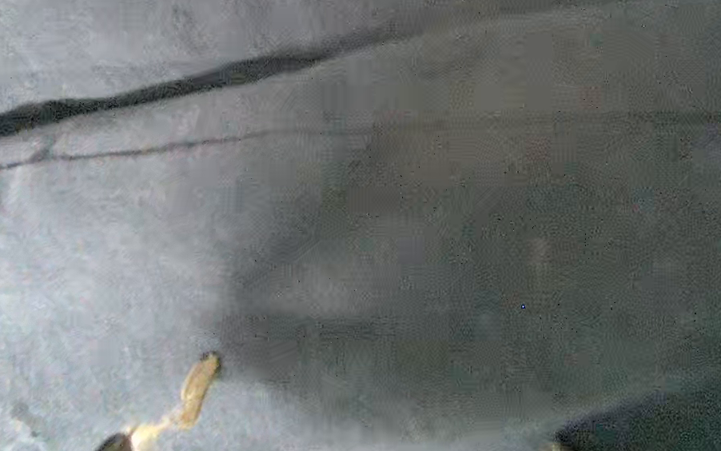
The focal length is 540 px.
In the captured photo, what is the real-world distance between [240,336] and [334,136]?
4.9 centimetres

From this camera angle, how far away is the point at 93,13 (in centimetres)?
10.8

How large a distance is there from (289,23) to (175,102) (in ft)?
0.097

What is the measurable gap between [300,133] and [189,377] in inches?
2.53

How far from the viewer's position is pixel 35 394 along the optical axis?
0.508 ft

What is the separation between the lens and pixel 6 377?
15.8cm

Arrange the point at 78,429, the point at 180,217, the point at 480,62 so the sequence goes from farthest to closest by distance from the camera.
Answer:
1. the point at 78,429
2. the point at 180,217
3. the point at 480,62

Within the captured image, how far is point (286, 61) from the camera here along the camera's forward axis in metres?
0.102

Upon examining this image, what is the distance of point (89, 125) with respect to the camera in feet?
0.383

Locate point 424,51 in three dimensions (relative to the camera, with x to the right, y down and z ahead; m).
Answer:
(0.010, -0.027, 0.087)

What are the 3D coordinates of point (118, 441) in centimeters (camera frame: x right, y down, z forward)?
(-4.1, 3.3, 9.5)

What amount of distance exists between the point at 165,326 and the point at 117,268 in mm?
17

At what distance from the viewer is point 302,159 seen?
9.9 cm

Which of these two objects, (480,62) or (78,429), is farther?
(78,429)

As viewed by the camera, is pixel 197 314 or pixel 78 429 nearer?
pixel 197 314

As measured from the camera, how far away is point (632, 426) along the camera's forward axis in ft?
0.311

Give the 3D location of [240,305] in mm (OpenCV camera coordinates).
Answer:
(-26, 15, 117)

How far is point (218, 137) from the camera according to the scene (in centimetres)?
10.3

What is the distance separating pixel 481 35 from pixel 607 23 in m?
0.018

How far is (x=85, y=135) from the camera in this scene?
11.6cm

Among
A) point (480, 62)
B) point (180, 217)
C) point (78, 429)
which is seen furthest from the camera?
point (78, 429)
